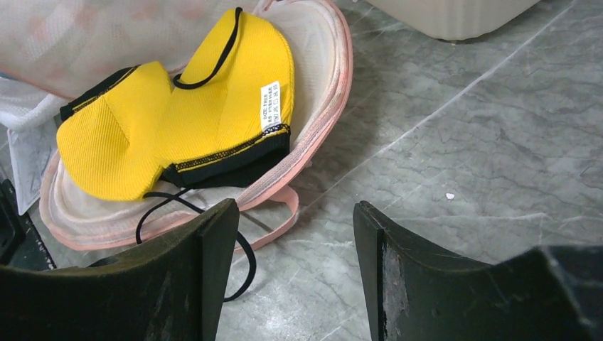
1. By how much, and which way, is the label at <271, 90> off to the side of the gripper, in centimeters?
1.8 cm left
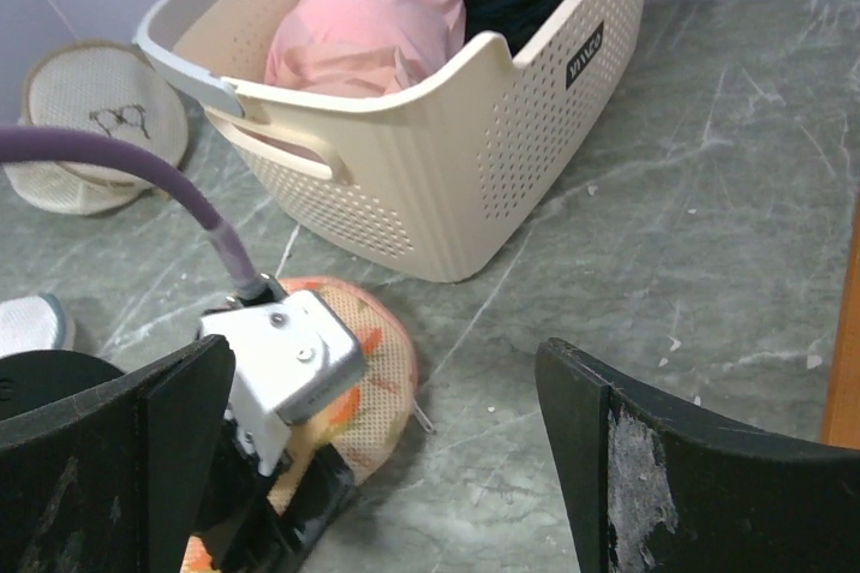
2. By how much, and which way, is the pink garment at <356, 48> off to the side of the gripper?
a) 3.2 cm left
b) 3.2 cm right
a
